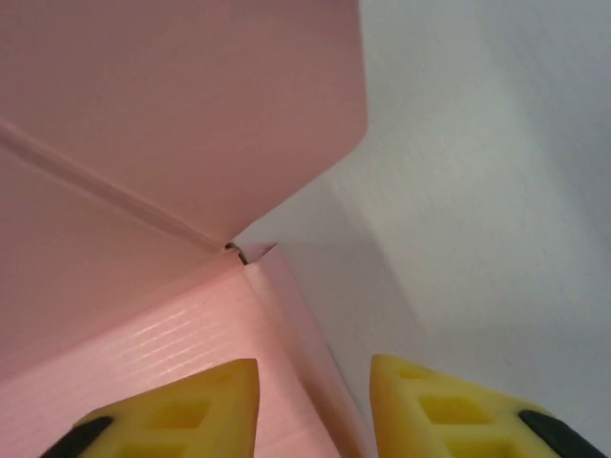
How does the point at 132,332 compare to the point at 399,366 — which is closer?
the point at 399,366

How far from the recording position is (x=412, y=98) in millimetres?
109

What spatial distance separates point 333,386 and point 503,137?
92mm

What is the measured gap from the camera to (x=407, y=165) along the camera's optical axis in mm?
111

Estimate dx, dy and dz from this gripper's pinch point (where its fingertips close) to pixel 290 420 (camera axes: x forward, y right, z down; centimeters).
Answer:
(2.6, -0.6, 2.6)

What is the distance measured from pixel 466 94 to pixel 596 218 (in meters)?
0.054

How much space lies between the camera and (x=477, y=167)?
11.0 cm

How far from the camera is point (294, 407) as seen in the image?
119mm

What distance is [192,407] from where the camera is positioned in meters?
0.072

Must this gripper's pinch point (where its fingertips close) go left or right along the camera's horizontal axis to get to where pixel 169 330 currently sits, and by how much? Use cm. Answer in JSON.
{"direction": "left", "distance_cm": 4.5}

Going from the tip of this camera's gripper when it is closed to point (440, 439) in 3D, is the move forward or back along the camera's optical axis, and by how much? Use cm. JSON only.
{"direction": "back", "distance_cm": 3.6}

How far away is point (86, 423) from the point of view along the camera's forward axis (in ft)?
0.207

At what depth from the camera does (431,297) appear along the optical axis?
11.4 centimetres

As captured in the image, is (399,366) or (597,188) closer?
(399,366)

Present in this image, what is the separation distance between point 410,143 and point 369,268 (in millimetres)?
39

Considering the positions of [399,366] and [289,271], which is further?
[289,271]

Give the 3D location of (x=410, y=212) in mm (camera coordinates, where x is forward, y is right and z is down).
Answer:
(112, 31, -5)

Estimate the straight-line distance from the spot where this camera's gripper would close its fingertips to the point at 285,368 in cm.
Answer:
2.7

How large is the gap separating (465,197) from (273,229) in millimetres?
59

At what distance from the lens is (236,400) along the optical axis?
7.4 cm

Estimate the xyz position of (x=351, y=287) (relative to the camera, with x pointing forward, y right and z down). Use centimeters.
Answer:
(11.5, 1.4, 1.8)

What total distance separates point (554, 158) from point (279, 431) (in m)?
0.120

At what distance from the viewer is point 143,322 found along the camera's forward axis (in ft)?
0.391

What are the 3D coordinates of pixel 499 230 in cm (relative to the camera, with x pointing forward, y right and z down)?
(11.2, 5.8, 0.0)

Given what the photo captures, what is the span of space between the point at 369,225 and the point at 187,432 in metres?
0.074
